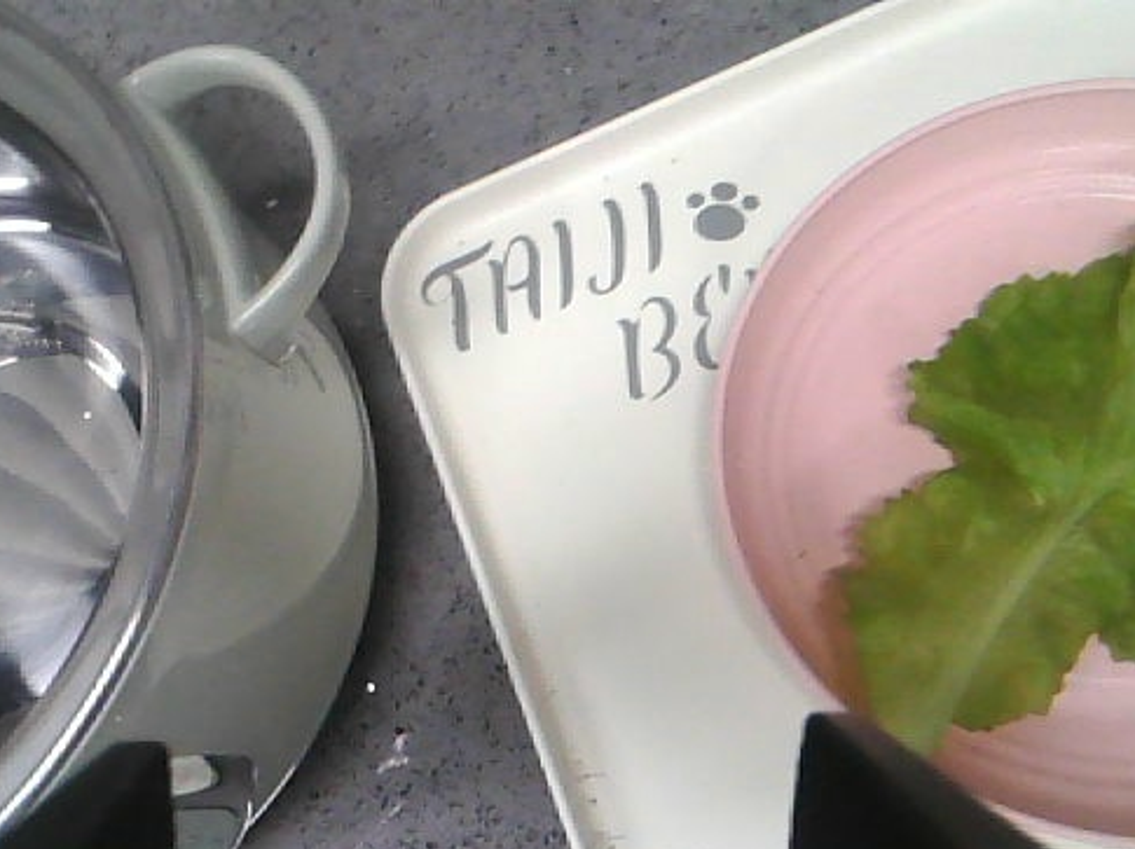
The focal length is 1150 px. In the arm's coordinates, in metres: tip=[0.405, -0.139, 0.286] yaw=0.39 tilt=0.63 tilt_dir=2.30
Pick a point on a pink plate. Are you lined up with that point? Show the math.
Pink plate: pixel (1035, 181)
Going straight down, the gripper lands at: (633, 770)
Gap right in the picture: about 0.116 m
Gap up in the picture: about 0.166 m
Picture right, in the arm's axes = (cos(yaw), sin(yaw)) = (cos(0.39), sin(0.39)) = (0.925, 0.380)
Picture up, in the arm's axes = (-sin(yaw), cos(yaw)) = (-0.380, 0.925)
Move = gap right * picture right + gap up * picture up = 0.116 * (0.925, 0.380) + 0.166 * (-0.380, 0.925) = (0.044, 0.198) m
Goal = tip + move = (0.405, -0.139) + (0.044, 0.198) = (0.449, 0.059) m
Distance to move = sqrt(0.044^2 + 0.198^2) = 0.203 m
Lined up (within 0.02 m)? 0.203 >= 0.02, so no
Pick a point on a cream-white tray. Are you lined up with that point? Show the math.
Cream-white tray: pixel (562, 298)
Going straight down, the gripper lands at: (633, 770)
Gap right in the picture: about -0.020 m
Gap up in the picture: about 0.140 m
Picture right, in the arm's axes = (cos(yaw), sin(yaw)) = (cos(0.39), sin(0.39)) = (0.925, 0.380)
Picture up, in the arm's axes = (-sin(yaw), cos(yaw)) = (-0.380, 0.925)
Move = gap right * picture right + gap up * picture up = -0.020 * (0.925, 0.380) + 0.140 * (-0.380, 0.925) = (-0.072, 0.122) m
Goal = tip + move = (0.405, -0.139) + (-0.072, 0.122) = (0.333, -0.017) m
Distance to move = sqrt((-0.072)^2 + 0.122^2) = 0.142 m
Lined up (within 0.02 m)? 0.142 >= 0.02, so no
